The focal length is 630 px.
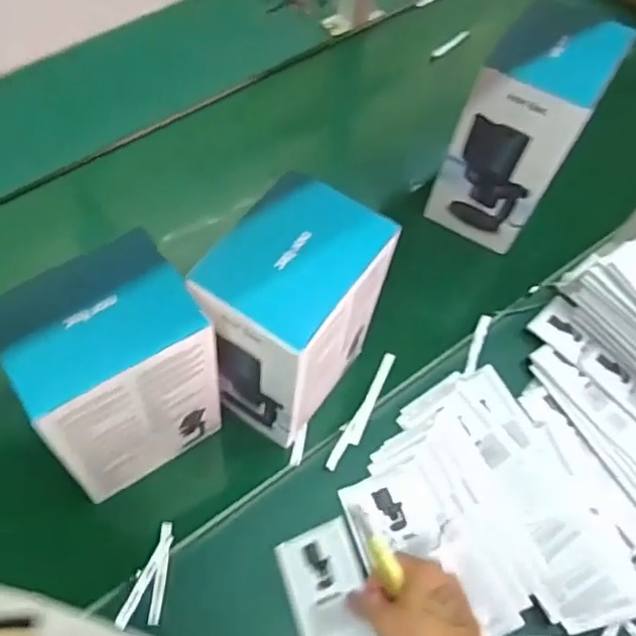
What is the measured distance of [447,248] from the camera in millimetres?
975

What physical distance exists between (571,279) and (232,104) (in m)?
0.715

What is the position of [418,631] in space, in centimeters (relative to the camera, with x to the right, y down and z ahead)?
(7.7, 24.1, 48.8)

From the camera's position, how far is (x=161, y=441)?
606 mm

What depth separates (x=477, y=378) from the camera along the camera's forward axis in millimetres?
690

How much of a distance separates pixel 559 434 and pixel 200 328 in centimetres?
42.0

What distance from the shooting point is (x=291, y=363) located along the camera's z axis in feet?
1.630

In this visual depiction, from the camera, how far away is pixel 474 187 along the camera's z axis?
0.771 m

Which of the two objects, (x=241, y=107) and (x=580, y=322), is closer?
(x=580, y=322)

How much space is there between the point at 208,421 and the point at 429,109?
0.950 meters

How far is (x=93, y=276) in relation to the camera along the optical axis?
19.06 inches

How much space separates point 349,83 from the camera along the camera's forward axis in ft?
4.079

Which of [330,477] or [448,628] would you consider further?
[330,477]

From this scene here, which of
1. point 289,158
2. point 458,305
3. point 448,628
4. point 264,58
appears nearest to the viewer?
point 448,628

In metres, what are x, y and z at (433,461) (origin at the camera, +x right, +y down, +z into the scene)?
(0.116, 0.145, 0.646)

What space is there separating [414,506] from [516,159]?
385 mm

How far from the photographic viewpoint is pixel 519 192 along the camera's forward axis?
29.09 inches

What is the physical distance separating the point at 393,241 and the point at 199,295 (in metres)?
0.172

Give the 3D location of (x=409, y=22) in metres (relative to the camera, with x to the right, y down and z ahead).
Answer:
(0.176, -0.576, 1.275)

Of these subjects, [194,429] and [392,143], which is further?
[392,143]

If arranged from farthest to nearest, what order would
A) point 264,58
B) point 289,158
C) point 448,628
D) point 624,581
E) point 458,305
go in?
1. point 289,158
2. point 264,58
3. point 458,305
4. point 624,581
5. point 448,628

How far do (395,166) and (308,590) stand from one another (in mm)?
1023

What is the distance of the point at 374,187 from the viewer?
143.6 cm
